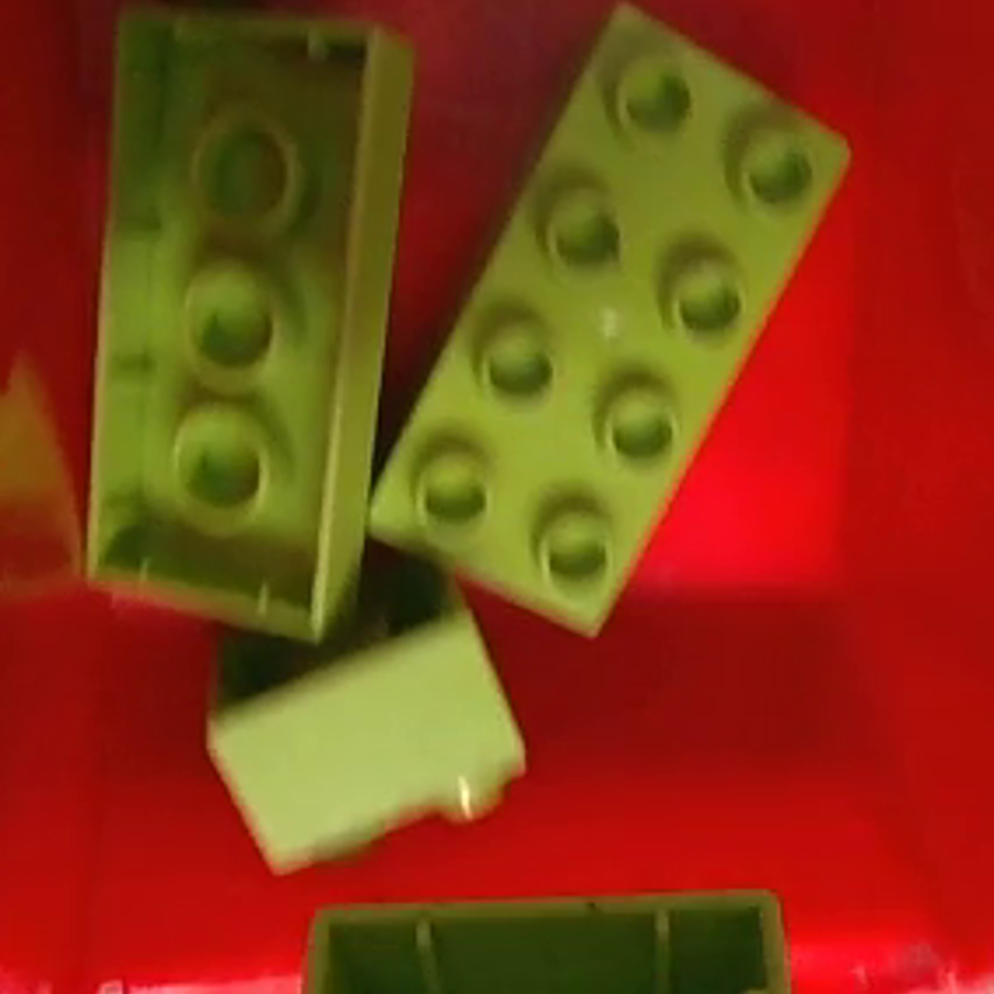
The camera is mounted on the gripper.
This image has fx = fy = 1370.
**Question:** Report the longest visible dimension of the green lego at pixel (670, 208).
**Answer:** 6.3 centimeters.

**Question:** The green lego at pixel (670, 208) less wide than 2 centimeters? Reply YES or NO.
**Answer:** NO.

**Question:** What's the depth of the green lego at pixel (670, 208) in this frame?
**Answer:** 15.2 centimeters.

